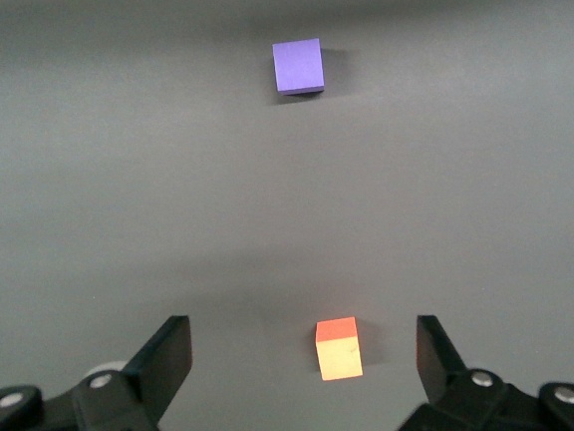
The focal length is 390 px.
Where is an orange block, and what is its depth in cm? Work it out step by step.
Position in the image: (337, 338)
Opposite edges: (333, 319), (342, 378)
Size in pixels = √((342 − 333)² + (378 − 319)²) = 60 px
True size ≈ 8.5 cm
Depth = focal length × true size / size in pixels = 390 × 8.5 / 60 = 55.2 cm
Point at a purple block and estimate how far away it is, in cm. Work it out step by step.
Position in the image: (297, 59)
Opposite edges: (295, 41), (301, 93)
Size in pixels = √((301 − 295)² + (93 − 41)²) = 52 px
True size ≈ 6.5 cm
Depth = focal length × true size / size in pixels = 390 × 6.5 / 52 = 48.8 cm
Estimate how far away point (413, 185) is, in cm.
57.7
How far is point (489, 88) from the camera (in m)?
0.55
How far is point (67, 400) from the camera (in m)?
0.11
